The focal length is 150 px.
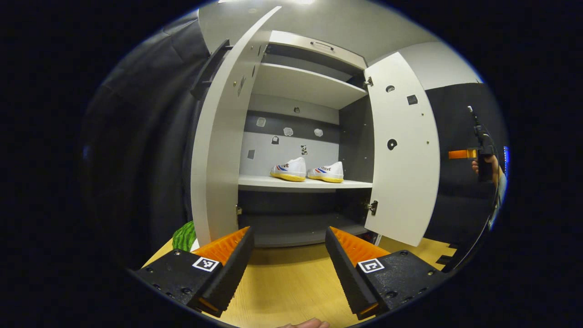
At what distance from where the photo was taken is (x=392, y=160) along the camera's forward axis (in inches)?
14.93

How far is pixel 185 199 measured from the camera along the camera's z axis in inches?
26.70

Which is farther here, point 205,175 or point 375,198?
point 375,198

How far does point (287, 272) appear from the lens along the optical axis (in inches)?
12.53

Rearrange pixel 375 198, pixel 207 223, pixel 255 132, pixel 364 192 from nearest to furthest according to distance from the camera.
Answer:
pixel 207 223 → pixel 375 198 → pixel 364 192 → pixel 255 132

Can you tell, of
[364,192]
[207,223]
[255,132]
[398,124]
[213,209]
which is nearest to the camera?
[207,223]

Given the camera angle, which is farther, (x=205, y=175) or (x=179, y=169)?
(x=179, y=169)

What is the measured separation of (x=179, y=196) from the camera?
62.2 centimetres

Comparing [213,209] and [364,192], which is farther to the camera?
[364,192]

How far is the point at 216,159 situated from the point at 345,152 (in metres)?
0.640

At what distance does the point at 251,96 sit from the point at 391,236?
84.0 cm

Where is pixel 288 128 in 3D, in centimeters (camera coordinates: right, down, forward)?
(-1.2, -19.3, 65.3)

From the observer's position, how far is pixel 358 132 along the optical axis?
0.569 m

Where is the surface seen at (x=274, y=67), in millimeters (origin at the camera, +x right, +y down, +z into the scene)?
(-59, -398, 405)

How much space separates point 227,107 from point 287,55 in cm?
58.7

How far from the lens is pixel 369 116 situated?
501 mm

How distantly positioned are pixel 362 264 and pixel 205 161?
0.138 m

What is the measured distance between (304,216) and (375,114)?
21.72 inches

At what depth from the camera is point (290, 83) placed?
1.680 ft

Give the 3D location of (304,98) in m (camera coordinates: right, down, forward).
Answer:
(0.066, -0.371, 0.642)

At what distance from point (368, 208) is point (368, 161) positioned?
0.664ft

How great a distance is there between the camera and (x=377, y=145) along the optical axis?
17.80 inches

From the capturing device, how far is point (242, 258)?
0.298ft
